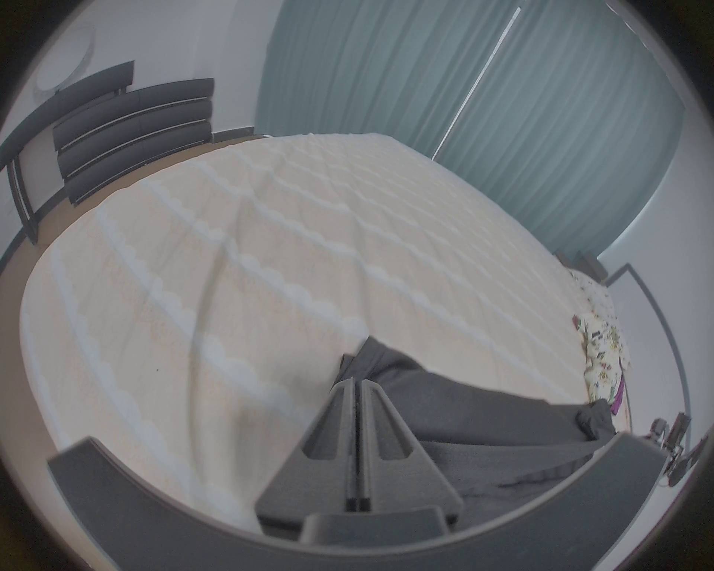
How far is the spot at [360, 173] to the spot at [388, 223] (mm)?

Somewhere around 194 millimetres.

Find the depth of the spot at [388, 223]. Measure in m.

Close to 0.293 metres.

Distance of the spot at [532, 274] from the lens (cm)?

It's 44.7 centimetres away.

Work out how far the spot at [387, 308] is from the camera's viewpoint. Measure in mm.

Its depth is about 189 millimetres.

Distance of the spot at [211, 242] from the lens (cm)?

16.1 centimetres.

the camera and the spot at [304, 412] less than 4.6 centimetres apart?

no

